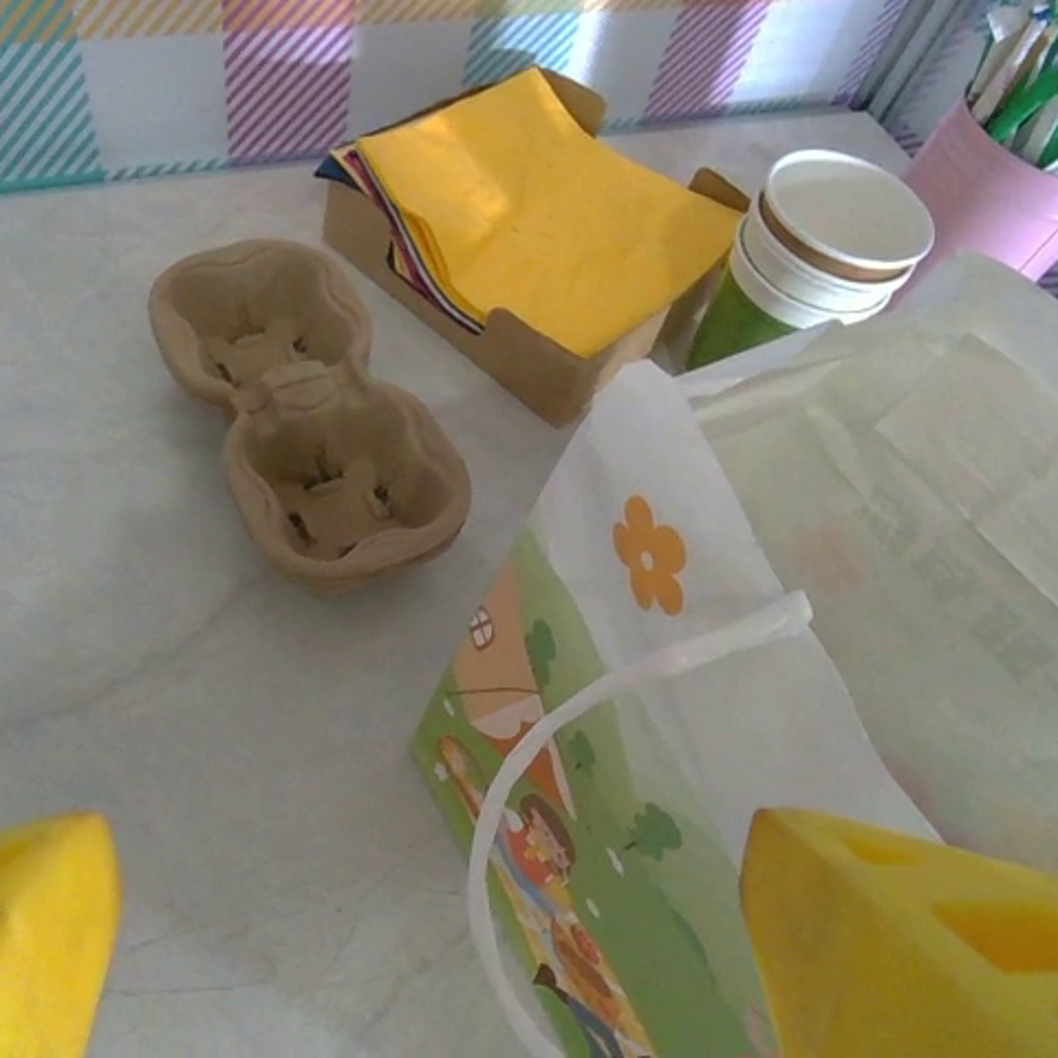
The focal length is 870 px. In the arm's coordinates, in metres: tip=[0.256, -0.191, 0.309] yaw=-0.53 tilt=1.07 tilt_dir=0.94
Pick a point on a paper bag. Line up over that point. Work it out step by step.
Paper bag: pixel (787, 552)
Spot straight below the gripper: (292, 1050)
Gap right in the picture ≈ 0.155 m
Gap up in the picture ≈ 0.142 m
Picture right, in the arm's axes = (cos(yaw), sin(yaw)) = (cos(-0.53), sin(-0.53)) = (0.863, -0.506)
Picture up, in the arm's axes = (-sin(yaw), cos(yaw)) = (0.506, 0.863)
Move = gap right × picture right + gap up × picture up = 0.155 × (0.863, -0.506) + 0.142 × (0.506, 0.863) = (0.206, 0.044) m
New position = tip + move = (0.256, -0.191) + (0.206, 0.044) = (0.462, -0.147) m
Length of the move = √(0.206² + 0.044²) = 0.211 m
Already lined up (within 0.02 m)? 0.211 ≥ 0.02, so no
